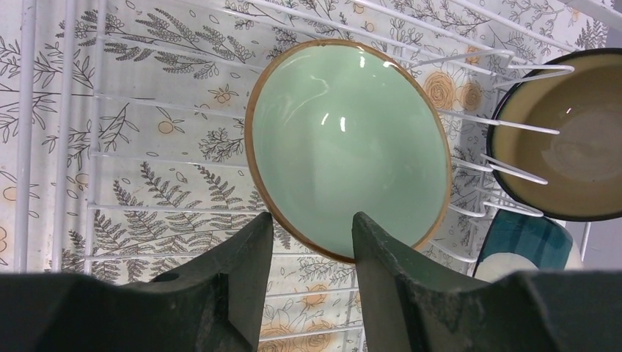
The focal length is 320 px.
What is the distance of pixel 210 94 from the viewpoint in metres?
0.21

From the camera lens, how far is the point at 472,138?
0.31 m

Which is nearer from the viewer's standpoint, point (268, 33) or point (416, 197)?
point (416, 197)

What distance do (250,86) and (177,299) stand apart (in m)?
0.19

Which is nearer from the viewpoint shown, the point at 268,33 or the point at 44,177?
the point at 44,177

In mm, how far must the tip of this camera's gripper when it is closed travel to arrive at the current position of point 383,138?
66

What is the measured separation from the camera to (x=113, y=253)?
0.20 meters

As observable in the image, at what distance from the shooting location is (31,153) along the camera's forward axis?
17.7cm

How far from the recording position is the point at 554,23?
0.34 m

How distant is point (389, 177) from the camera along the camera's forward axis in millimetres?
185

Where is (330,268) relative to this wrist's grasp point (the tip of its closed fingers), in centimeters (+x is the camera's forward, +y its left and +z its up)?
(11.7, -1.5, -5.6)

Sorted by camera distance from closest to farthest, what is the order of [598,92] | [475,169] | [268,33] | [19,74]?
[19,74] → [268,33] → [598,92] → [475,169]

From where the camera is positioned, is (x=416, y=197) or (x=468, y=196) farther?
(x=468, y=196)

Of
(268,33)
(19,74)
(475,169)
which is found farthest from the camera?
(475,169)

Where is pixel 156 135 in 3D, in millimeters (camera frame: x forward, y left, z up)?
(201, 100, 28)

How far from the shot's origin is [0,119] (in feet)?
0.56

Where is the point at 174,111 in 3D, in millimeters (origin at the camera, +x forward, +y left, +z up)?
(204, 90, 44)

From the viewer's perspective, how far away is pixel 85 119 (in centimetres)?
18.5

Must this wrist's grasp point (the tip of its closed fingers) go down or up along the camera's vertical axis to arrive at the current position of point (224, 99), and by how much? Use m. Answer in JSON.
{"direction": "up", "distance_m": 0.073}

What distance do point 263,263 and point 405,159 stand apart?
10.3 cm

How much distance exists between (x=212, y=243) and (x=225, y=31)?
145 millimetres

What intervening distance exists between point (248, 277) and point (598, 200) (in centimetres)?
26.3

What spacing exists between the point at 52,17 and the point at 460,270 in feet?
1.26

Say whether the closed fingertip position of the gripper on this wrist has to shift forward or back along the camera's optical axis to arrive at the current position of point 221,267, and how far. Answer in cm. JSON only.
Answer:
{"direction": "back", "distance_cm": 6.7}

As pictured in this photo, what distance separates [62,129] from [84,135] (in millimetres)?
11

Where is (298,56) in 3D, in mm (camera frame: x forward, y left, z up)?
(159, 8, 62)

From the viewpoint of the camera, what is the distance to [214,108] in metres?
0.21
